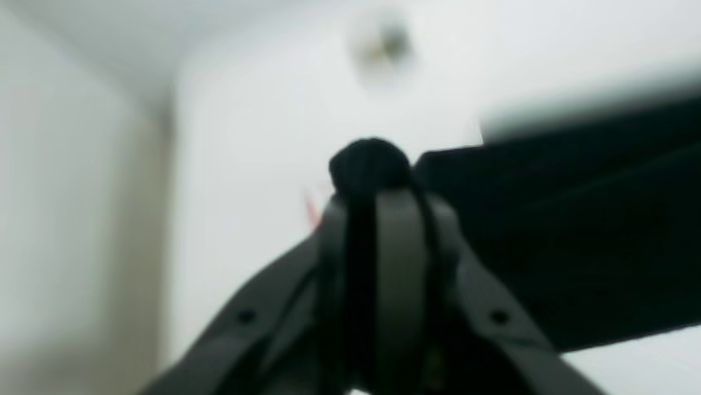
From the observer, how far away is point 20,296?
530 millimetres

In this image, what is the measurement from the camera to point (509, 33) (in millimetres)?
445

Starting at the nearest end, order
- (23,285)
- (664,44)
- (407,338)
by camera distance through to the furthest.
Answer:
(407,338) → (664,44) → (23,285)

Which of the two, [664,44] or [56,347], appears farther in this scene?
[56,347]

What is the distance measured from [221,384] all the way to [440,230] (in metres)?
0.049

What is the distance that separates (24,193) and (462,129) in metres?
0.419

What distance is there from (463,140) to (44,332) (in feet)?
1.409

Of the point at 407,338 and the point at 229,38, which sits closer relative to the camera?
the point at 407,338

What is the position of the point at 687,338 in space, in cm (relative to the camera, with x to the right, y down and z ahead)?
(19.3, 8.1, 30.2)

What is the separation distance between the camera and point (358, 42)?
51.3cm

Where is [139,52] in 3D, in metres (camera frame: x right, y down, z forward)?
(-0.228, -0.154, 0.643)

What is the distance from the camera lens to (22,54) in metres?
0.585

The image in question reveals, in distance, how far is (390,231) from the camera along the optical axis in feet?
0.329

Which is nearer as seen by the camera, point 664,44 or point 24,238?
point 664,44

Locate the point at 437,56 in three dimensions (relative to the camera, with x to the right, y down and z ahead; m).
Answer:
(0.072, -0.113, 0.467)

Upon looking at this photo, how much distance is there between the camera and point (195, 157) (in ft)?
1.796

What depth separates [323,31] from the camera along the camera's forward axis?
0.540 m

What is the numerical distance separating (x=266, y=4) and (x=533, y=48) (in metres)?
0.287

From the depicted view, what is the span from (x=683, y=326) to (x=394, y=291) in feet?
0.923

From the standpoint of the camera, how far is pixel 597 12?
0.416 meters

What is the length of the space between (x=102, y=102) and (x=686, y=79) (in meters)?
0.572

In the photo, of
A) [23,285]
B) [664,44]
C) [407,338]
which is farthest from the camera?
[23,285]

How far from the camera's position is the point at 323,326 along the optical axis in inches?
3.54
